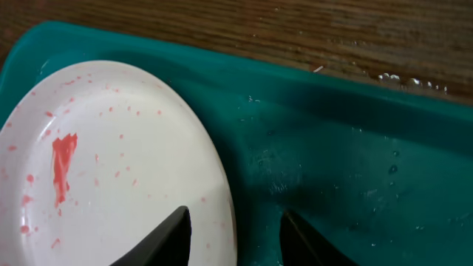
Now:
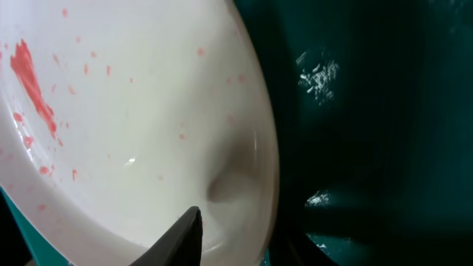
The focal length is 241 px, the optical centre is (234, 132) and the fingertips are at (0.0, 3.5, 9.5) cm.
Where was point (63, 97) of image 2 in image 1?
[86, 183]
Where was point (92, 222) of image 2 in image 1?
out of view
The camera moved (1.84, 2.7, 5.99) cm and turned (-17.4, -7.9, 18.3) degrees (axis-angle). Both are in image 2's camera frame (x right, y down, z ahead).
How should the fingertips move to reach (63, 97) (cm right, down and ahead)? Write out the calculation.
In image 1: (86, 183)
Lens distortion: small
Corrected for the turn = (86, 183) rotated by (17.4, 7.9, -18.3) degrees = (143, 144)
Disparity in x = 143 − 63 = 80 px
Pixels from centre = 143 − 234 = -91 px
Depth = (focal length × move right − pixels from centre × move ahead) ÷ disparity = (241 × 1.84 − (-91) × 5.99) ÷ 80 = (443.44 − (-545.09)) ÷ 80 = 988.53 ÷ 80 = 12.4 cm
Right of the camera = (x − centre x) × depth ÷ focal length = (63 − 234) × 12.4 ÷ 241 = -8.8 cm
Down from the camera = (y − centre y) × depth ÷ focal length = (97 − 132) × 12.4 ÷ 241 = -1.8 cm
Offset = (right, down, depth) − fingertips = (-8.8, -1.8, 12.4) − (0.0, 3.5, 9.5) = (-8.8, -5.3, 2.9) cm
Would the fingertips close on that exact spot? no
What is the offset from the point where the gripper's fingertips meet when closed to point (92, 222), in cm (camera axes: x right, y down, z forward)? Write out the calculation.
In image 1: out of view, so can't triangulate
Depth by eye ≈ 13.8 cm
Right of the camera = (x − centre x) × depth ÷ focal length = (92 − 234) × 13.8 ÷ 241 = -8.1 cm
Down from the camera = (y − centre y) × depth ÷ focal length = (222 − 132) × 13.8 ÷ 241 = 5.2 cm
Offset = (right, down, depth) − fingertips = (-8.1, 5.2, 13.8) − (0.0, 3.5, 9.5) = (-8.1, 1.7, 4.3) cm
Would the fingertips close on that exact spot? no
